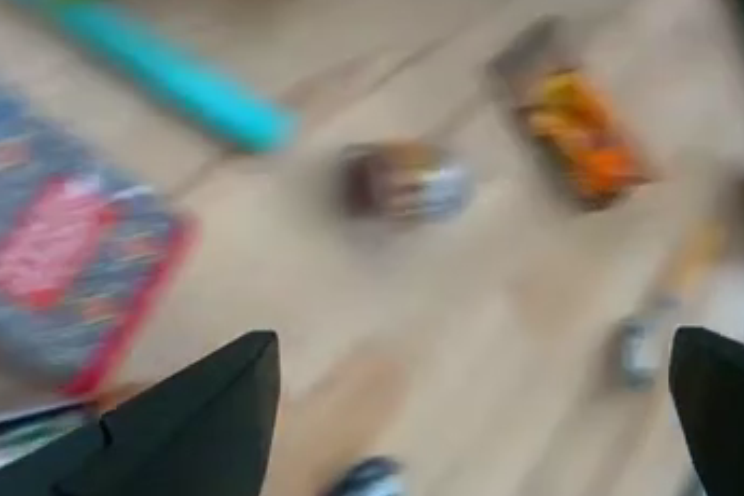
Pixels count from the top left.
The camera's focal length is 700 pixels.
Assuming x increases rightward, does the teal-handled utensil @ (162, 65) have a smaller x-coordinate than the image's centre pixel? Yes
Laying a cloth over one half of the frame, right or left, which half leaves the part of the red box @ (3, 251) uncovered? Right
